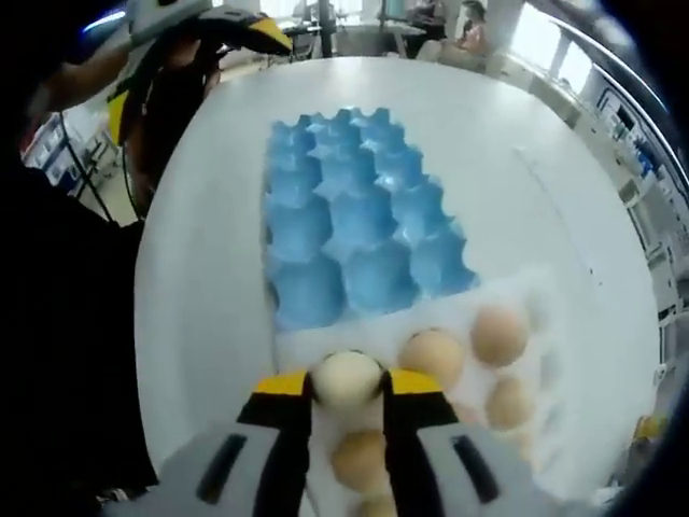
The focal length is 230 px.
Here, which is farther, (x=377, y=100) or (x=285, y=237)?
(x=377, y=100)

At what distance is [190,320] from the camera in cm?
16.2

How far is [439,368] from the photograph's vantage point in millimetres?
109

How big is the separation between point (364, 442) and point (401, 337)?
0.068 meters

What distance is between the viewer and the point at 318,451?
0.101m

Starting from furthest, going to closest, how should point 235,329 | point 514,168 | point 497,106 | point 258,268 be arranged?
point 497,106 → point 514,168 → point 258,268 → point 235,329

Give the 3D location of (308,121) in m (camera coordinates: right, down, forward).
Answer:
(-0.045, -0.166, 0.220)

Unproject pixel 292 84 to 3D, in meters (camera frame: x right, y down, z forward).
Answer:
(-0.111, -0.363, 0.338)

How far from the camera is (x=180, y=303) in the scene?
168mm

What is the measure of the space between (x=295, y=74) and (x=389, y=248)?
0.490 m

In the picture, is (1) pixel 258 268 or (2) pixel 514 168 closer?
(1) pixel 258 268

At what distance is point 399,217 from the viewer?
0.533ft

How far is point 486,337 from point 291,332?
0.402 ft

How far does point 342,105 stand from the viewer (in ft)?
0.948

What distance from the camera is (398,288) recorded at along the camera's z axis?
0.147m

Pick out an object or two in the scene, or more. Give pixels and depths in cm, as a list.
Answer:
- white tray (538, 312): 13.4 cm

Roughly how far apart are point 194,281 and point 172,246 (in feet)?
0.202

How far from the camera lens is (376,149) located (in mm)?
184
